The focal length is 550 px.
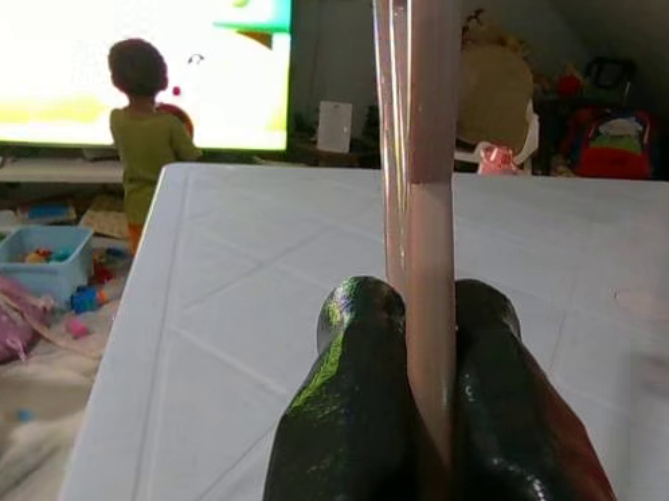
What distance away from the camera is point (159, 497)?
0.216 meters

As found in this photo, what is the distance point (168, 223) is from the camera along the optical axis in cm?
48.9

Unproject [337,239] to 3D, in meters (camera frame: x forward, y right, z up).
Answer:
(0.495, 0.004, 0.009)

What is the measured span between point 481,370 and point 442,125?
0.118 ft

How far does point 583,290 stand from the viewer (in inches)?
16.63

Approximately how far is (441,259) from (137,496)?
0.194m

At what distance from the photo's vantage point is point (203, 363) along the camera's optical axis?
0.988 ft

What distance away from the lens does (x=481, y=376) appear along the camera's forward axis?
0.065 meters

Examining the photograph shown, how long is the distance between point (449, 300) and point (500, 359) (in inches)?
0.41

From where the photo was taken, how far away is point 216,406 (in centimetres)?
26.8

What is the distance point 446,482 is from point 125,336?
0.287 m

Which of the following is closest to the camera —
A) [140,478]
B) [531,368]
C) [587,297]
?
[531,368]

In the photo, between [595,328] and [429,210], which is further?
[595,328]

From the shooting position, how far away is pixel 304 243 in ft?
1.558

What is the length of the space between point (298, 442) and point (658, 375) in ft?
1.053

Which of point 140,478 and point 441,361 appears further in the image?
point 140,478

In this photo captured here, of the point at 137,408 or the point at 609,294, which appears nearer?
the point at 137,408

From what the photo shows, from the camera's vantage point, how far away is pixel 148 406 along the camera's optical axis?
265 millimetres

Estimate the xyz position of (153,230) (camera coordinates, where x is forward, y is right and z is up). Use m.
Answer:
(0.475, -0.151, 0.016)

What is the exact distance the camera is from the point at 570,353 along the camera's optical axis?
32.8cm

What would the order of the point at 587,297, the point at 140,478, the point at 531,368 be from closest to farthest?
the point at 531,368
the point at 140,478
the point at 587,297

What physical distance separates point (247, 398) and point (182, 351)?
0.057 meters

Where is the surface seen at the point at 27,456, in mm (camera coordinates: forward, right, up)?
(1226, -668, -451)
